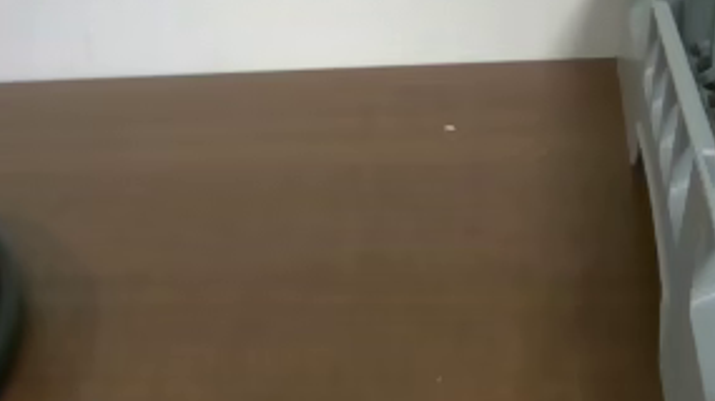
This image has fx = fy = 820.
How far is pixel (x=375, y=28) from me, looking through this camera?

61.4 centimeters

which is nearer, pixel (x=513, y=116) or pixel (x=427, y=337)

pixel (x=427, y=337)

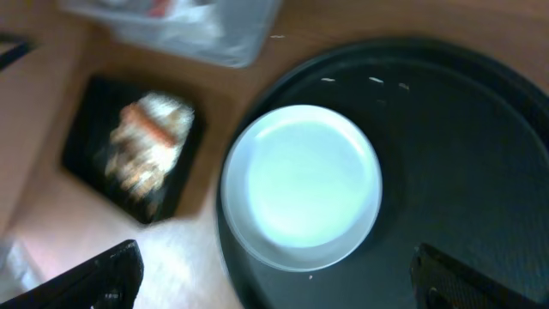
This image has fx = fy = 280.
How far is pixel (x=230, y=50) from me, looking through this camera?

41.2 centimeters

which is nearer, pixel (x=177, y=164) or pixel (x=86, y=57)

pixel (x=177, y=164)

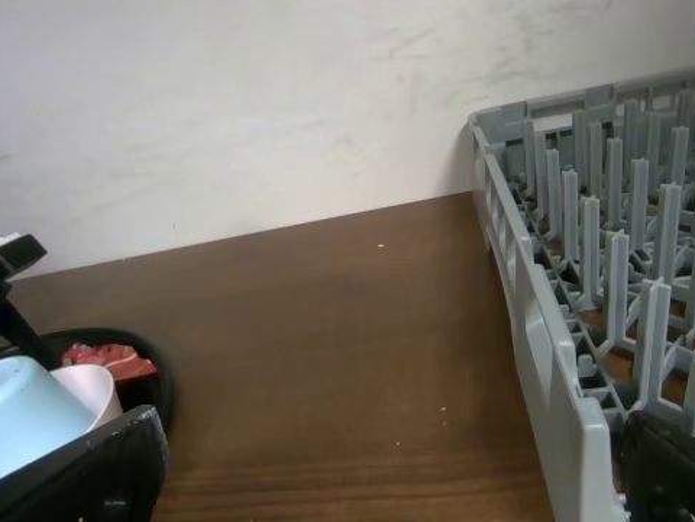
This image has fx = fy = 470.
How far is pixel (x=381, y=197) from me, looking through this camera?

61.8 centimeters

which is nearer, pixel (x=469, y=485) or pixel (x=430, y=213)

pixel (x=469, y=485)

